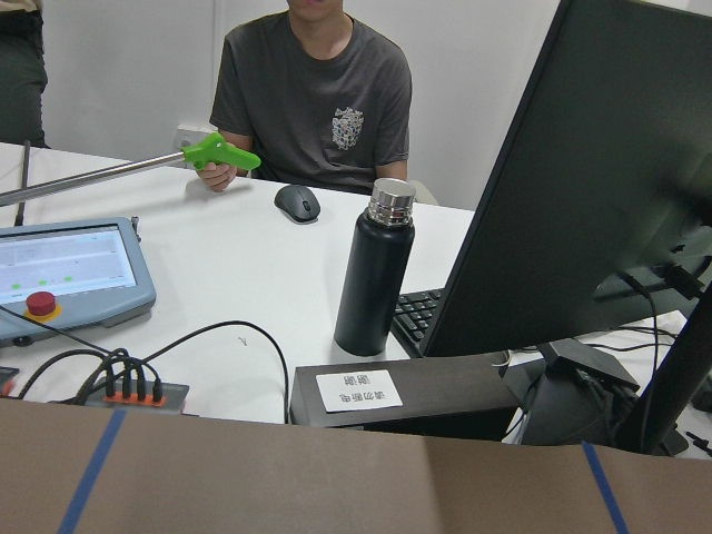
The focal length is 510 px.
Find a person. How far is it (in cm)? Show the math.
Location: (313, 90)
Edges: (216, 89), (411, 100)
Apparent size = √((411 − 216)² + (100 − 89)²) = 195 px
Physical size ≈ 46.2 cm
Depth = focal length × physical size ÷ apparent size = 510 × 46.2 ÷ 195 = 120.8 cm
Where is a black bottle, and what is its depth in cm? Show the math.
Location: (375, 268)
Edges: (348, 260), (404, 274)
Apparent size = √((404 − 348)² + (274 − 260)²) = 58 px
Physical size ≈ 7.2 cm
Depth = focal length × physical size ÷ apparent size = 510 × 7.2 ÷ 58 = 63.3 cm
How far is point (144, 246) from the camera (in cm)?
76.4
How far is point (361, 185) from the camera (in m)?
1.280
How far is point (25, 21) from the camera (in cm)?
128.4
